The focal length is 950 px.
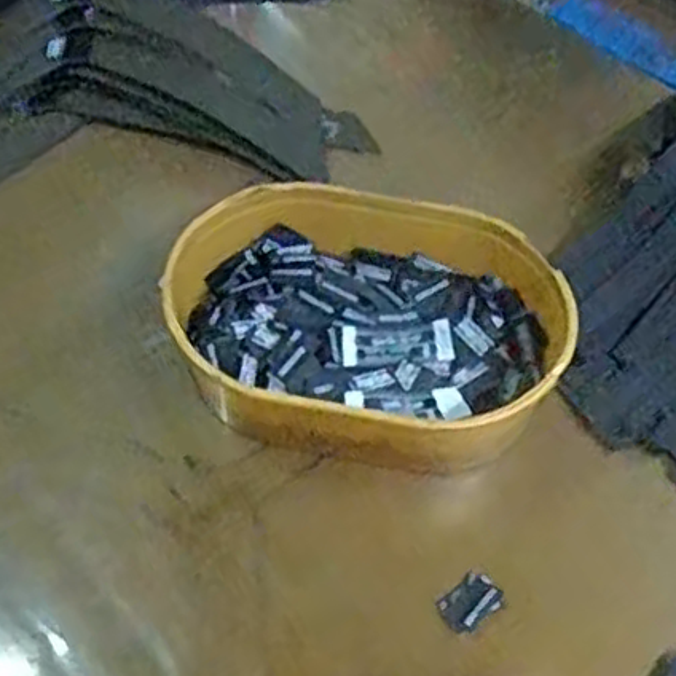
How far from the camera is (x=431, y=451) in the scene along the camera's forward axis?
16.75 inches

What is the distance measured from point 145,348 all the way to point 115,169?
13.8 cm

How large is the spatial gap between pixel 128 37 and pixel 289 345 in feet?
0.829

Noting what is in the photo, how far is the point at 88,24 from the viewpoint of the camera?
58.3 centimetres

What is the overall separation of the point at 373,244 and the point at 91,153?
19.8 centimetres

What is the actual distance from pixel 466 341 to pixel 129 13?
0.314m

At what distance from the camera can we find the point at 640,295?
481 mm

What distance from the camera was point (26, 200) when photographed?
56.6cm

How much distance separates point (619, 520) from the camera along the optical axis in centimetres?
44.6

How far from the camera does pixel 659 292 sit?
478 mm

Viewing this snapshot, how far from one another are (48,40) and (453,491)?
1.188 ft

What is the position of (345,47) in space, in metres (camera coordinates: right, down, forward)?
(0.005, -0.193, 0.629)

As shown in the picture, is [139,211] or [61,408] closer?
[61,408]

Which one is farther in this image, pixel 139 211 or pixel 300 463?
pixel 139 211

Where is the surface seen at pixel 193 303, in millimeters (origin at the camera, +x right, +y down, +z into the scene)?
(-72, -17, 478)

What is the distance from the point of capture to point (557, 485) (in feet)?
1.497

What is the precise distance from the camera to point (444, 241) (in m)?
0.498

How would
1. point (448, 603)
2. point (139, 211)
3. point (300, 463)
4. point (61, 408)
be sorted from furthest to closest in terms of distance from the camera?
point (139, 211), point (61, 408), point (300, 463), point (448, 603)

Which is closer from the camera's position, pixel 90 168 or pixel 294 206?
pixel 294 206

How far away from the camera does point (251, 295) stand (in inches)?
19.04

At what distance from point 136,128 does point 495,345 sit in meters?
0.269

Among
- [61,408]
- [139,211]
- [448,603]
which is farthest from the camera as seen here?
[139,211]

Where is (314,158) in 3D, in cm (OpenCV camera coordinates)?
(-1.4, -10.8, 56.9)
